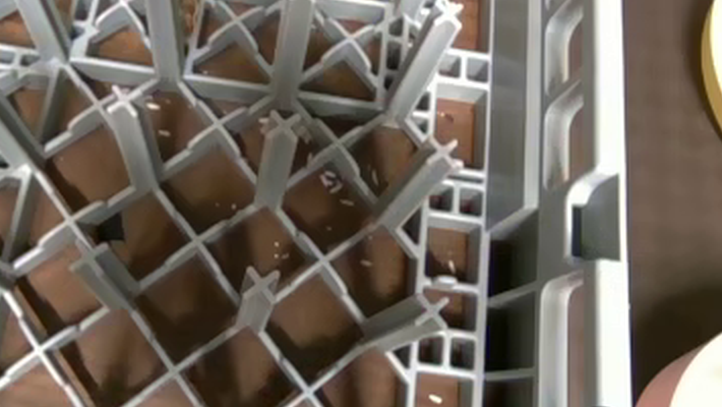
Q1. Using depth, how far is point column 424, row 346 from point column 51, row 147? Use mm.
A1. approx. 183mm

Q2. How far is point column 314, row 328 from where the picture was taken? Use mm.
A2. approx. 284mm

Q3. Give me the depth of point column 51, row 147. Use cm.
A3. approx. 27.5cm

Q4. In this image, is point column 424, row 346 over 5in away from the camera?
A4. yes

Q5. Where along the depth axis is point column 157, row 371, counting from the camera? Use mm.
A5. approx. 265mm

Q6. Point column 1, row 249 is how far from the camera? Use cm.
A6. approx. 26.5cm

